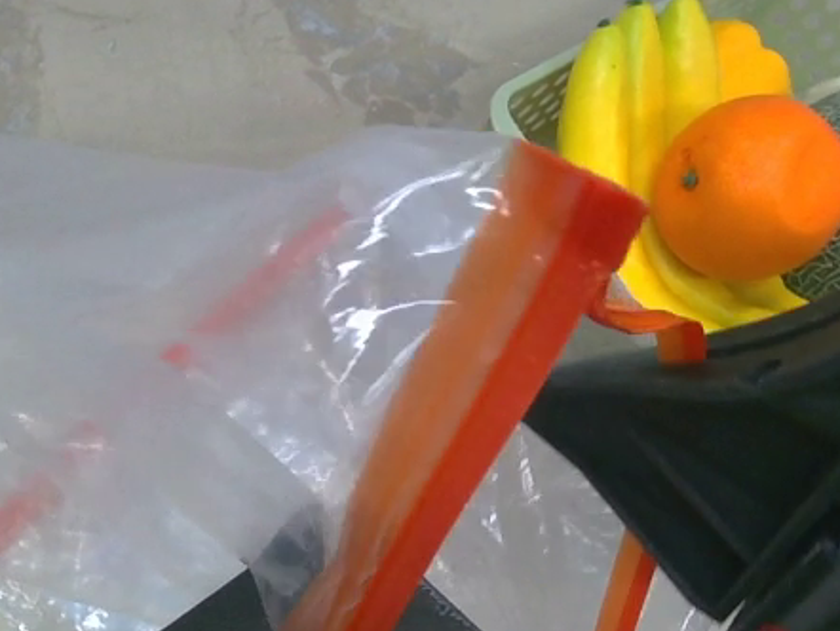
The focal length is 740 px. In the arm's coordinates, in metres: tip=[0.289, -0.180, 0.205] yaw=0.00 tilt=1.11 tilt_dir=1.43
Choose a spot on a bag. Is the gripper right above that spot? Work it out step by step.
Bag: at (46, 316)
Going straight down, the gripper lands at: (238, 561)
Offset right in the image ≈ -0.087 m
Offset up in the image ≈ 0.098 m
Image right, in the arm's axes = (cos(yaw), sin(yaw)) = (cos(0.00), sin(0.00)) = (1.000, 0.000)
Image up, in the arm's axes = (-sin(yaw), cos(yaw)) = (0.000, 1.000)
Move = offset right × image right + offset up × image up = -0.087 × (1.000, 0.000) + 0.098 × (0.000, 1.000) = (-0.087, 0.098) m
Goal = tip + move = (0.289, -0.180) + (-0.087, 0.098) = (0.202, -0.082) m
Length of the move = √((-0.087)² + 0.098²) = 0.131 m
Lined up (within 0.02 m)? 0.131 ≥ 0.02, so no
